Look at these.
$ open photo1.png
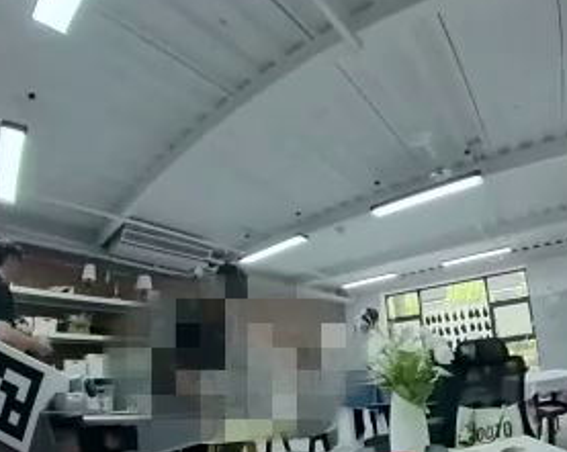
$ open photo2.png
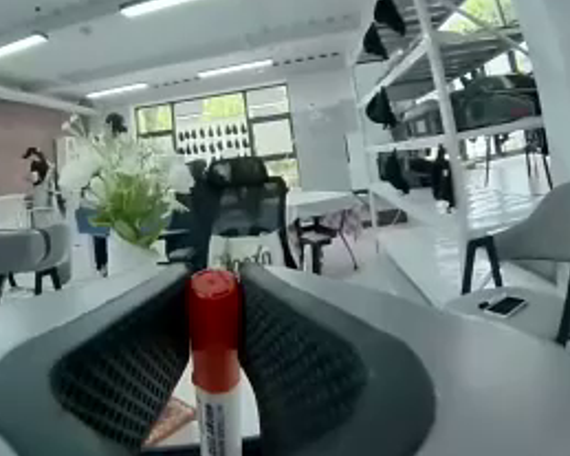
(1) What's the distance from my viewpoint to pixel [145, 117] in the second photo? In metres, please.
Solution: 3.97 m
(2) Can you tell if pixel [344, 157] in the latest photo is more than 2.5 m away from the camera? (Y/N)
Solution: Y
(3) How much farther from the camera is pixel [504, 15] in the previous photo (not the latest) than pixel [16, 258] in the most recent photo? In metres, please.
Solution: 1.27 m
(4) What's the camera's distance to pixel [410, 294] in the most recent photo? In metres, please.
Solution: 2.27 m
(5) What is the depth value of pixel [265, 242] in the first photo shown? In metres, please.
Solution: 4.65 m
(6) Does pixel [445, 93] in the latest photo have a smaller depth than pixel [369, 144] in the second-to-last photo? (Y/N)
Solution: Y
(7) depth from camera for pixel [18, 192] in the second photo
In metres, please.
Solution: 3.66 m
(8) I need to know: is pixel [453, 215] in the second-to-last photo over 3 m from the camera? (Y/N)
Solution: Y
